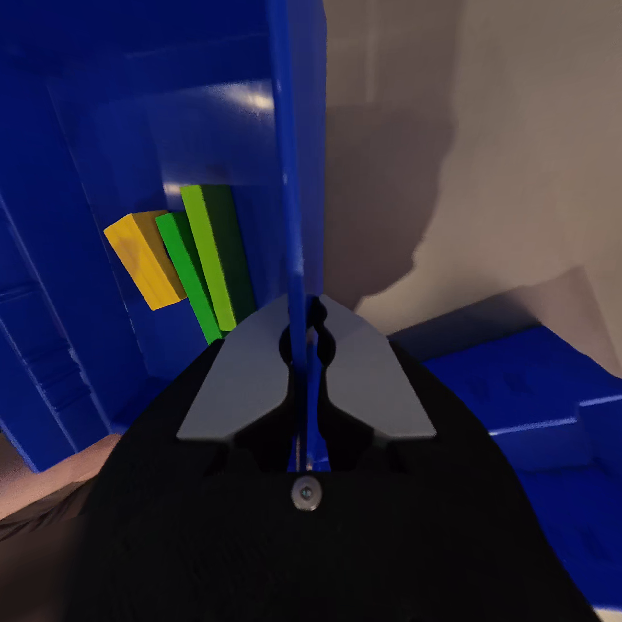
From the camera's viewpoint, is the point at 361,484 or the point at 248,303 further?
the point at 248,303

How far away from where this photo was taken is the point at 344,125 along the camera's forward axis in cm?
19.3

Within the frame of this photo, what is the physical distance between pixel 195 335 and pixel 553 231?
0.943 ft

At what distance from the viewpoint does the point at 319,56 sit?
0.10m

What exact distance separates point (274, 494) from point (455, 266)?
22.3cm

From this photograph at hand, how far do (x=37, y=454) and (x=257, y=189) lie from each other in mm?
250

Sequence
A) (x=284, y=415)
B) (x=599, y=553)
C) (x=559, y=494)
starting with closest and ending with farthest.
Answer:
(x=284, y=415) → (x=599, y=553) → (x=559, y=494)

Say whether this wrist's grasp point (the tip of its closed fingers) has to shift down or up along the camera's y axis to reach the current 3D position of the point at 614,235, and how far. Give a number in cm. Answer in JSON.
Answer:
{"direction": "up", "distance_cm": 4.6}

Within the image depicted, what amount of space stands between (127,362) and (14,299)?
3.65 inches

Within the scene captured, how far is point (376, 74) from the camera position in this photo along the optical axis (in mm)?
175

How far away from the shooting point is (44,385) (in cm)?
19.1

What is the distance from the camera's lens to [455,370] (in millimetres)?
227

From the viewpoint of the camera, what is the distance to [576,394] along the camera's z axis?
0.497ft

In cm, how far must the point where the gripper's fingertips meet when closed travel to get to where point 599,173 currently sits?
20.7

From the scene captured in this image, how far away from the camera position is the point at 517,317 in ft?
0.73

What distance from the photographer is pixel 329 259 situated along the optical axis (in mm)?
242

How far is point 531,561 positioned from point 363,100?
0.775 feet

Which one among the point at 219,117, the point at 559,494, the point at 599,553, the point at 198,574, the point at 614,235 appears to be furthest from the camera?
the point at 559,494

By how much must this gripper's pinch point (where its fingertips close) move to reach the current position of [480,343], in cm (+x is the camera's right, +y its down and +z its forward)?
(15.8, 3.6, 9.7)

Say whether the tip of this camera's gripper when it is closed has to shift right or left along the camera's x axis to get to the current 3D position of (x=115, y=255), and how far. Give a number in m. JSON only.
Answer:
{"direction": "left", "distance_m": 0.160}

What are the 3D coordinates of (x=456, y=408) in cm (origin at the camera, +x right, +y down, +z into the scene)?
(4.0, 2.7, 7.1)

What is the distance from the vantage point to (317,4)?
8.7 centimetres

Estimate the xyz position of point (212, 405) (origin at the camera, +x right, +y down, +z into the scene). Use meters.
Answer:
(-0.027, 0.026, 0.072)

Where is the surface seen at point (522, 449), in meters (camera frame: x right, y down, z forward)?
(0.228, 0.150, 0.282)

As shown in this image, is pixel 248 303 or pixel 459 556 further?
pixel 248 303

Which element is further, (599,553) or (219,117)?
(599,553)

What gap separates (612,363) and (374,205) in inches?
9.46
